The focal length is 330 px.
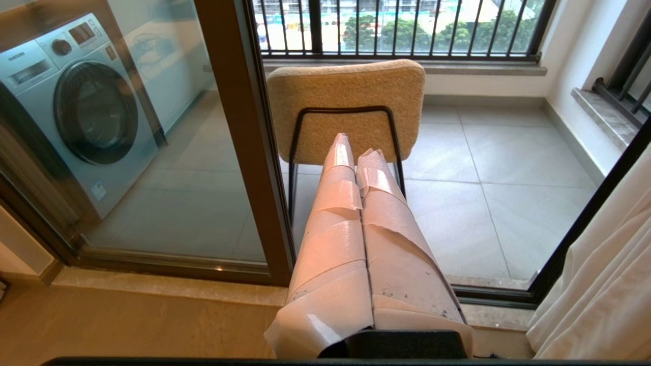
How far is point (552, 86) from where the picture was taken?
216.7 centimetres

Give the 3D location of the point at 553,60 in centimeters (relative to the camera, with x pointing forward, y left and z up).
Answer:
(207.8, -145.5, 84.8)

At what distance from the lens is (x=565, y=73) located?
6.601 ft

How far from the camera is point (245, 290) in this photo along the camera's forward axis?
1.392m

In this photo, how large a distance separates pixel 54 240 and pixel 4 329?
395 mm

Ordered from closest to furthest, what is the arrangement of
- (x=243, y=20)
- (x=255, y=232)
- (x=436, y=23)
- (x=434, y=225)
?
(x=243, y=20)
(x=255, y=232)
(x=434, y=225)
(x=436, y=23)

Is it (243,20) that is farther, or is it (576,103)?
(576,103)

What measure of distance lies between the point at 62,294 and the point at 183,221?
2.381 ft

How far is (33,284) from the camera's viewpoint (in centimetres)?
145.5

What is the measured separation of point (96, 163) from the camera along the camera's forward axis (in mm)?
1063

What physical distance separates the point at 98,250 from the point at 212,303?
1.914ft

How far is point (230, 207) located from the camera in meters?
1.126

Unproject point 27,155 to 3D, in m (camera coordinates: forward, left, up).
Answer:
(1.068, 0.990, 0.122)

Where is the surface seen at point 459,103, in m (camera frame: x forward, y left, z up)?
(2.397, -0.974, 0.647)

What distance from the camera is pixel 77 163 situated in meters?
1.078

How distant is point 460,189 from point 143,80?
5.178ft

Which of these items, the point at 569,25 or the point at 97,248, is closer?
the point at 97,248

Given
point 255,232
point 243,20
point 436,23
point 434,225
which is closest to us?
point 243,20

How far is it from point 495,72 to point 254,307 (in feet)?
7.028

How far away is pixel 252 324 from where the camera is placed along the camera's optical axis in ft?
4.241

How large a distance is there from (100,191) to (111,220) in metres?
0.161

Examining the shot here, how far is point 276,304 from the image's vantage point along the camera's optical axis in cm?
132.4
